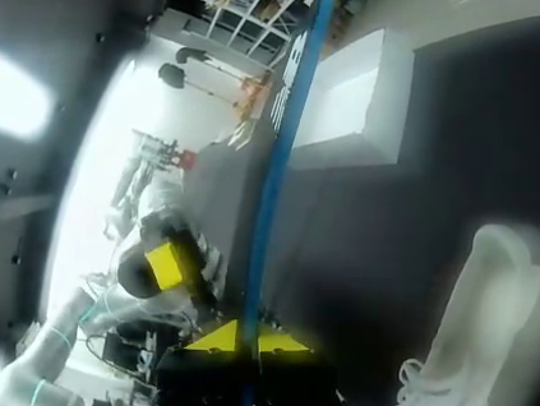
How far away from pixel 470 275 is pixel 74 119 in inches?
198.23

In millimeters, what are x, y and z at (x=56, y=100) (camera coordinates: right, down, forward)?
(-3410, -1784, 3148)

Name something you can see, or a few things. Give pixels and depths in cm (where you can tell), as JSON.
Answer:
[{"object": "shoe", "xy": [464, 350], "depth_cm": 17.3}, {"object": "insole", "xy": [285, 144]}]

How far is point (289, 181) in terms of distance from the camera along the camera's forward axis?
81.1 cm

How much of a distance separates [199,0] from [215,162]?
420.2 cm

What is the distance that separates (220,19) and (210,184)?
392.6 cm

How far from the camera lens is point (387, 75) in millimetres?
439

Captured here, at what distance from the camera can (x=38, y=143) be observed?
307.6 centimetres

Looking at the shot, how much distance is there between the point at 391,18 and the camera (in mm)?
1948

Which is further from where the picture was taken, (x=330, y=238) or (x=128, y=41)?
(x=128, y=41)

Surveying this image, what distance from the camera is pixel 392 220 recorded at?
41.8 cm

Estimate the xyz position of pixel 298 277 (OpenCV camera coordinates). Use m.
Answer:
(0.064, 0.167, 0.590)

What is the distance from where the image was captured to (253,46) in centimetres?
428.9

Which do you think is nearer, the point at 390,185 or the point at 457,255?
the point at 457,255

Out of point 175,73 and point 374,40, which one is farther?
point 175,73

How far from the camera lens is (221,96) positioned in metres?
4.625

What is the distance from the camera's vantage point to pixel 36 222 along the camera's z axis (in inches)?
129.61

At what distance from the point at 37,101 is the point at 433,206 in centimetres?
322.9
